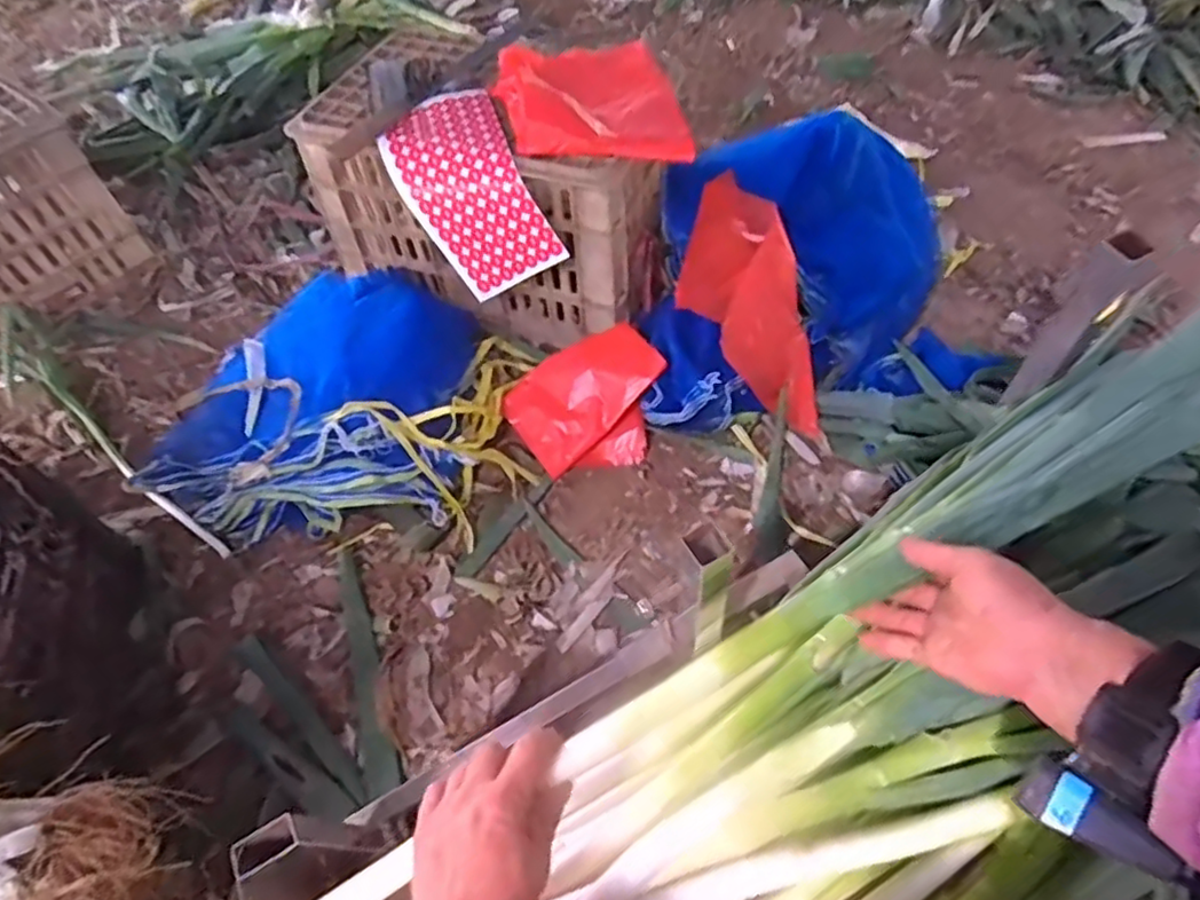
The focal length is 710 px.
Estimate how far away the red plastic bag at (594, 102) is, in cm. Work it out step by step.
Edge pixels: (492, 95), (675, 95)
Real span ≈ 25.0 cm
Apparent span = 675 − 492 = 183 px
Depth = focal length × real span ÷ apparent span = 710 × 25.0 ÷ 183 = 97.0 cm
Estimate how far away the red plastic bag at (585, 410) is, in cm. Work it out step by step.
Edge pixels: (532, 454), (663, 357)
Real span ≈ 22.8 cm
Apparent span = √((663 − 532)² + (454 − 357)²) = 163 px
Depth = focal length × real span ÷ apparent span = 710 × 22.8 ÷ 163 = 99.3 cm
